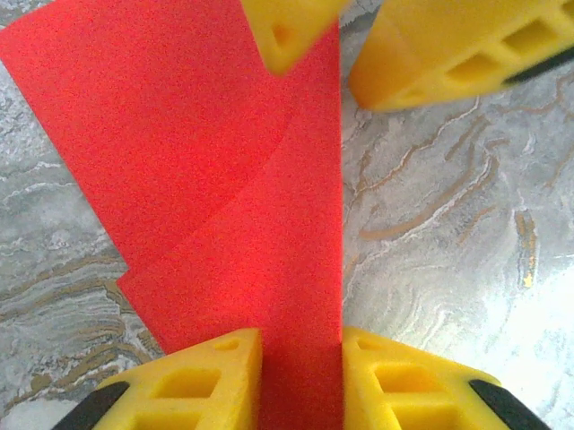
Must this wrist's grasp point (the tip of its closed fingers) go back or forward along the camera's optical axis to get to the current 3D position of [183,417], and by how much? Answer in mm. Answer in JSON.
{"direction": "back", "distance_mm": 36}

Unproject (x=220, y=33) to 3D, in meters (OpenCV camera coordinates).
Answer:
(-0.026, -0.066, 0.127)

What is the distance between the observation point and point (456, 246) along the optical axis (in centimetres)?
10.7

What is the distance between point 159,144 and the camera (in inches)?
4.52

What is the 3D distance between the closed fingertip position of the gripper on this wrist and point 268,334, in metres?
0.009

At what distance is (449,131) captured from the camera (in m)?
0.119

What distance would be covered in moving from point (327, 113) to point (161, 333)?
8.8 cm

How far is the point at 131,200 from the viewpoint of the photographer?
11.1 centimetres

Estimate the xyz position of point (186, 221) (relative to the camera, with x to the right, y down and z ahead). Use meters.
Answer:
(-0.032, 0.002, 0.108)

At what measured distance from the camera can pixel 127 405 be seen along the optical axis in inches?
2.26

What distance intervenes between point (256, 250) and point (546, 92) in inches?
4.55

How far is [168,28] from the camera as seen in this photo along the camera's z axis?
127 millimetres

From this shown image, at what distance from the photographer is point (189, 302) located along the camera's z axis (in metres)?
0.101

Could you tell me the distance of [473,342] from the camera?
0.098 metres

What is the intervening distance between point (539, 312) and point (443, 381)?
5.7cm

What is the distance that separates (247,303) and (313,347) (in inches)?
0.87

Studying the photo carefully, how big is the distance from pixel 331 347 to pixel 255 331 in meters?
0.023

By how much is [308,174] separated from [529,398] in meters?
0.088

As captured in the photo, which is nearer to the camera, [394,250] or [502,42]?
[502,42]

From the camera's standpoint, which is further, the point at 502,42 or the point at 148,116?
the point at 148,116

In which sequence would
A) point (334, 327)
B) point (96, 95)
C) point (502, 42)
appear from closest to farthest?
1. point (502, 42)
2. point (334, 327)
3. point (96, 95)

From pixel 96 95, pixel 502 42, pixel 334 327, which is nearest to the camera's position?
pixel 502 42

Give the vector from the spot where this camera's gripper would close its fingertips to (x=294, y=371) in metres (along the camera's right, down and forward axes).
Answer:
(0.000, 0.007, 0.002)

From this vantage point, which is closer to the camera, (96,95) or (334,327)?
(334,327)

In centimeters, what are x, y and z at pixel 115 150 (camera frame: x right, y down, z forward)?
(-5.8, -2.1, 11.6)

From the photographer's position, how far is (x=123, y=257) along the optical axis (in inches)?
4.24

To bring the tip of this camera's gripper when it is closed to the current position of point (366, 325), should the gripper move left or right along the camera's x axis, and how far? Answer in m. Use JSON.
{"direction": "right", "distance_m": 0.020}
